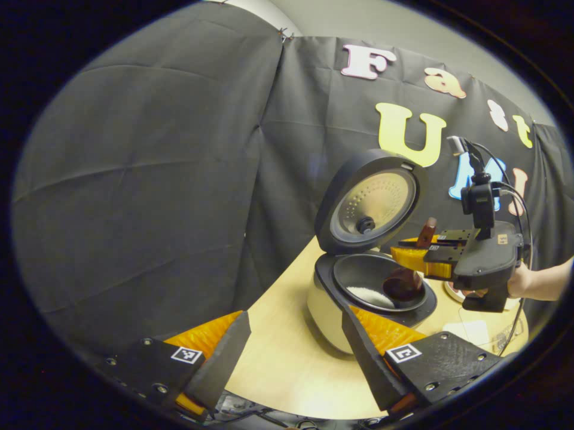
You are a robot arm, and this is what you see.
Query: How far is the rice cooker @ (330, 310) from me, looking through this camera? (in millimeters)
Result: 294 mm.
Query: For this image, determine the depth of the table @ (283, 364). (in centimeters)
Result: 26.0 cm.
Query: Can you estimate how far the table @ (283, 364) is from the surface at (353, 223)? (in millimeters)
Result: 372 mm.
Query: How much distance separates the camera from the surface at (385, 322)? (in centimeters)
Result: 10.0 cm.
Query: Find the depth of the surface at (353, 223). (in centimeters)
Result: 39.6 cm.
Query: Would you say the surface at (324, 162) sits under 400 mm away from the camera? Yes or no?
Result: No.
